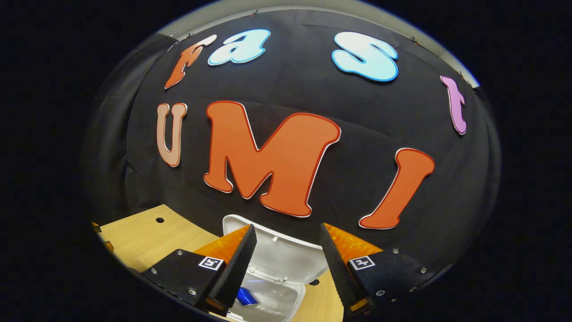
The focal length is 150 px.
Distance of the spot at (178, 129) relative to the raised lid at (279, 257)? (Unit: millimetres) Roughly is fine.
Answer: Approx. 517 mm.
quick check: the raised lid at (279, 257) or the spot at (176, 187) closer to cam?
Answer: The raised lid at (279, 257).
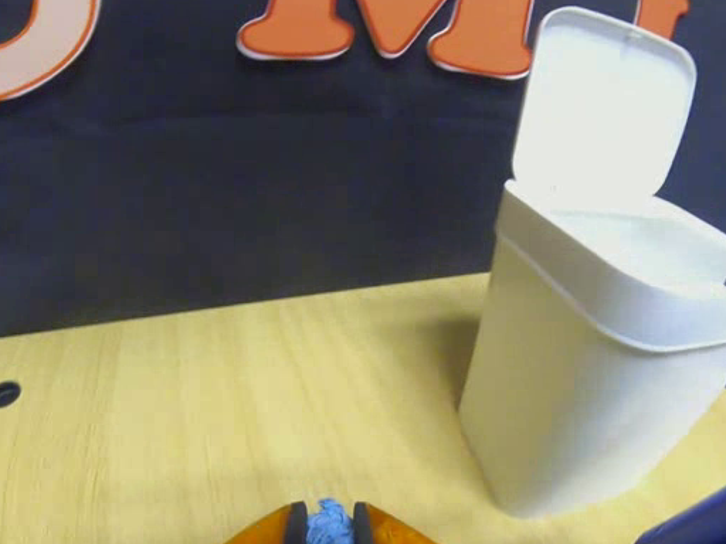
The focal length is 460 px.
Distance of the spot at (596, 490) relative to the spot at (160, 488)? (Unit: millimetres) Roughly is fine.
Answer: Approx. 425 mm.
quick check: the spot at (682, 349) or the spot at (160, 488) closer to cam?
Answer: The spot at (682, 349).
